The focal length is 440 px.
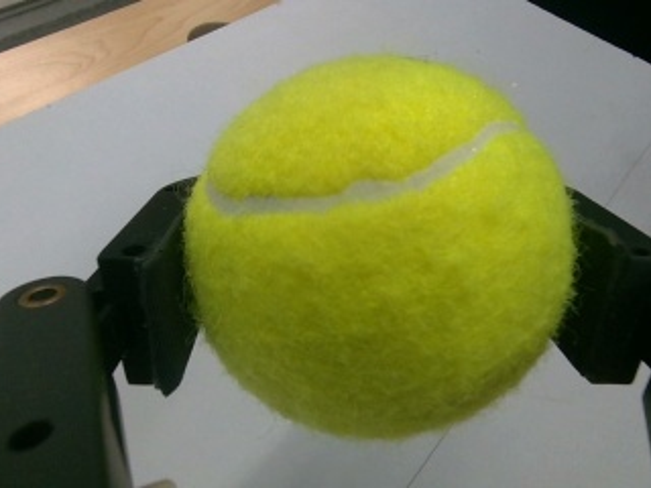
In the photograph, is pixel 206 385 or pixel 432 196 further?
pixel 206 385

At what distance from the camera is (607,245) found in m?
0.080

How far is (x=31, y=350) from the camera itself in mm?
62

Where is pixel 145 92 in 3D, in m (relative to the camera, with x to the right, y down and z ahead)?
(-0.121, -0.102, 0.298)

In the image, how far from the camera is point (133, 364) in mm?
82

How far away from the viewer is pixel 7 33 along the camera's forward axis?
1374 mm

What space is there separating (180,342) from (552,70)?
384mm

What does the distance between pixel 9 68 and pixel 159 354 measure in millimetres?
355

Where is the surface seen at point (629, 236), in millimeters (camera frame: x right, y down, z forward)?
(56, -1, 80)

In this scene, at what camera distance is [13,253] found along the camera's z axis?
0.737 ft

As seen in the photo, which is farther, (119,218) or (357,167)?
(119,218)

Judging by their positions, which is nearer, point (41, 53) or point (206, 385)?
point (206, 385)

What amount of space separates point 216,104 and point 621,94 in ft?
1.046

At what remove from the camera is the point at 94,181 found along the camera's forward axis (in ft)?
0.833

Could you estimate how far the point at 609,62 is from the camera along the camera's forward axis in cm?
37.4

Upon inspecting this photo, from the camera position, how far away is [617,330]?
8.0 cm

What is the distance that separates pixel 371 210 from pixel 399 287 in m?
0.012

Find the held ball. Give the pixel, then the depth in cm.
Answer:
(381,245), 6.2 cm
